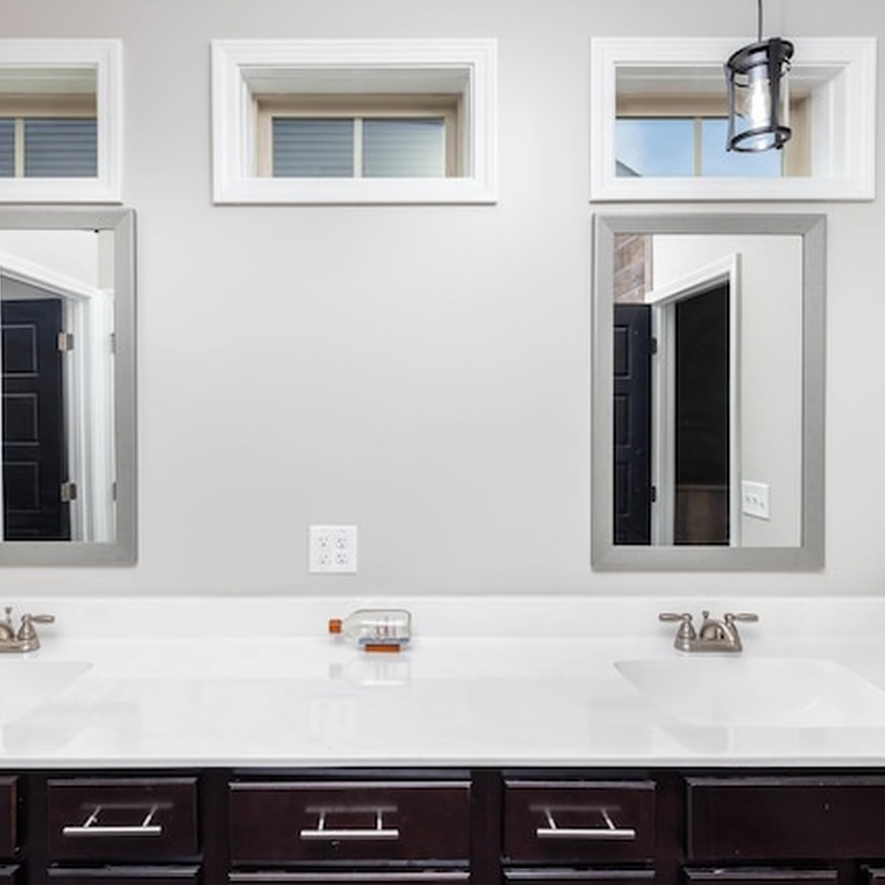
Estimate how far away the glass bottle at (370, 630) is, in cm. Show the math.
Endpoints: (328, 630), (412, 630)
Real size ~ 19.9 cm
Size in pixels = 412 - 328 = 84 px
Focal length ~ 720 px
Distance from the camera = focal length * real size / size in pixels = 720 * 19.9 / 84 = 170.6 cm
